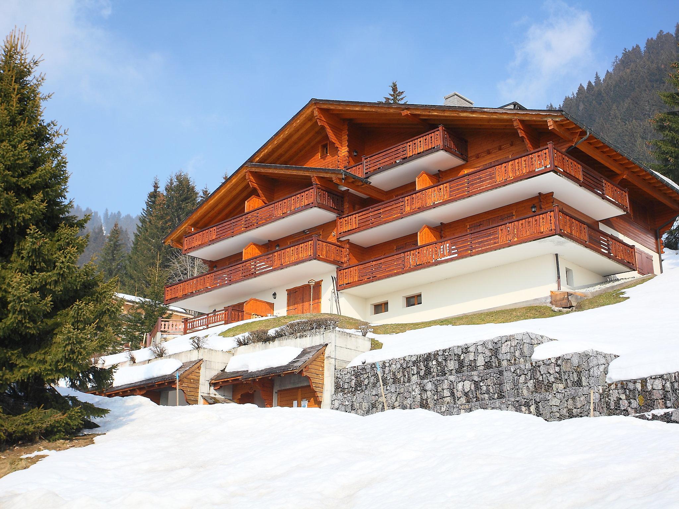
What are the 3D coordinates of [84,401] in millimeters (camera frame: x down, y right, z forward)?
(3825, -6644, 18000)

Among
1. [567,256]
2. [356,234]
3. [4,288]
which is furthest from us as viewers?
[356,234]

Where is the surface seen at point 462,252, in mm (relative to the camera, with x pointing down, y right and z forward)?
(-80, 4533, 25609)

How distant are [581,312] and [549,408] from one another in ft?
20.8

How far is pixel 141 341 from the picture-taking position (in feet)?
122

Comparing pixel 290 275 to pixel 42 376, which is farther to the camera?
pixel 290 275

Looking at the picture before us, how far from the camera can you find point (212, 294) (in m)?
34.8

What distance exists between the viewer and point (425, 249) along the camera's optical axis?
2683 centimetres

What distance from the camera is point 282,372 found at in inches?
799

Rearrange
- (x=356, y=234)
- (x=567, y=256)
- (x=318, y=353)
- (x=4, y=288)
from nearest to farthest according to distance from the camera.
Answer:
(x=4, y=288) < (x=318, y=353) < (x=567, y=256) < (x=356, y=234)

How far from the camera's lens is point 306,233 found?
109ft

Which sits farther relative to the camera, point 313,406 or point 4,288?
point 313,406

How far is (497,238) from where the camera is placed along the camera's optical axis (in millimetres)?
24734

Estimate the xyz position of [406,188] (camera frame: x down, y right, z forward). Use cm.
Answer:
(-289, 293, 3036)

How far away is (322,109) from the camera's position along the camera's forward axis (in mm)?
31844

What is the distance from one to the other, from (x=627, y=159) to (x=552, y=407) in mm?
15274

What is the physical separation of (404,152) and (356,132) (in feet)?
15.3

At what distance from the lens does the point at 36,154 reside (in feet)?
50.3

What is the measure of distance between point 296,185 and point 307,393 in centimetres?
1414

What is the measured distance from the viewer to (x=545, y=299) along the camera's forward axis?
79.0 feet

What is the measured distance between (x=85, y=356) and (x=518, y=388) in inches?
374

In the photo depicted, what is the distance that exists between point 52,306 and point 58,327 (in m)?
0.50
